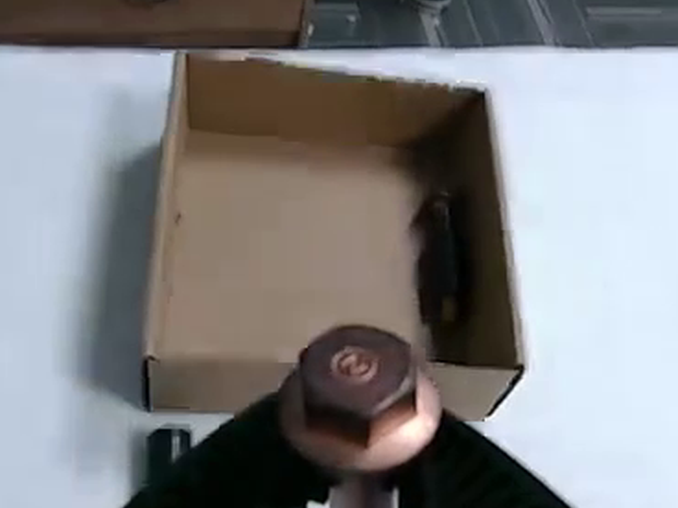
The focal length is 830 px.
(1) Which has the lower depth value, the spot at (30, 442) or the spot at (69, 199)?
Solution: The spot at (30, 442)
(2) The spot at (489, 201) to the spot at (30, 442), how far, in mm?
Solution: About 230 millimetres
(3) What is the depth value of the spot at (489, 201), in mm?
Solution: About 403 millimetres
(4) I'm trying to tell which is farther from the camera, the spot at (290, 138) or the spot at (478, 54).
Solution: The spot at (478, 54)
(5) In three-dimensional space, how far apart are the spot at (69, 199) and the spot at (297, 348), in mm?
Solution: About 135 millimetres
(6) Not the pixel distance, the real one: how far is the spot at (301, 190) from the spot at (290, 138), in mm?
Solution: About 28 millimetres
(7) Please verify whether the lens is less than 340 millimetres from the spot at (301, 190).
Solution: No
